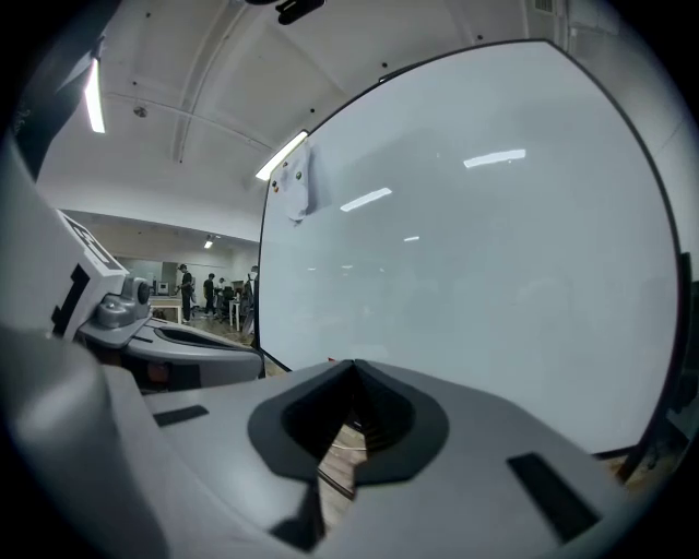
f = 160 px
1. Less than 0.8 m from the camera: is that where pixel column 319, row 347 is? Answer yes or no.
Yes.
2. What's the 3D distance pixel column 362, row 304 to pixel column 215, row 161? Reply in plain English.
Pixel column 362, row 304 and pixel column 215, row 161 sit about 3.829 m from each other.
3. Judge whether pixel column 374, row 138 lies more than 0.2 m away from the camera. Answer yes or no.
Yes.
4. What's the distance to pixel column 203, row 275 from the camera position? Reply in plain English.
The distance from the camera to pixel column 203, row 275 is 4.276 m.
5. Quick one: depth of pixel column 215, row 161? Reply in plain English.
Pixel column 215, row 161 is at a depth of 2.125 m.
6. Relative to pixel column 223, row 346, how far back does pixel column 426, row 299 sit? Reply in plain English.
The additional distance from the camera to pixel column 426, row 299, beyond pixel column 223, row 346, is 0.143 m.
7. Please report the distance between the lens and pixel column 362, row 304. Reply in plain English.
Along the camera's viewing axis, pixel column 362, row 304 is 0.333 m out.
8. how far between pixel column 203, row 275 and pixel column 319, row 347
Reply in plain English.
Measured in 3D, the distance from pixel column 203, row 275 to pixel column 319, row 347 is 6.105 m.
